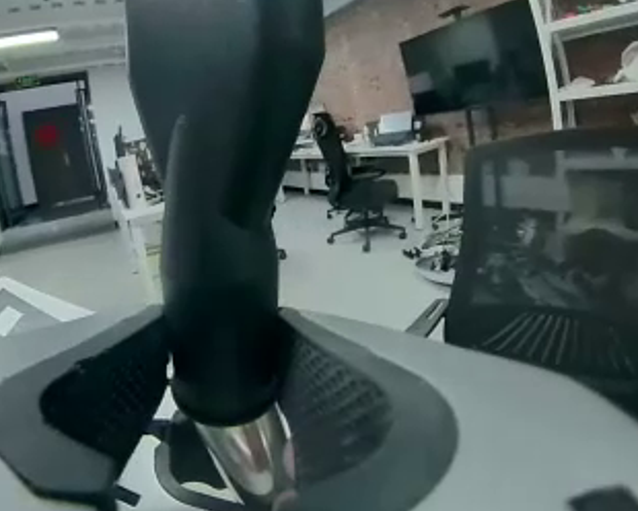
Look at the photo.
What is the depth value of the surface at [315, 231]?
A: 344 centimeters
B: 1599 centimeters
C: 742 centimeters
D: 3446 centimeters
A
If I'm looking through this camera, how far away is the surface at [58, 227]?
A: 764 centimeters
B: 377 centimeters
B
The surface at [73, 50]: less than 200 centimeters from camera?
A: Yes
B: No
B
For this photo, is the surface at [433, 130] or the surface at [443, 268] closer to the camera?
A: the surface at [443, 268]
B: the surface at [433, 130]
A
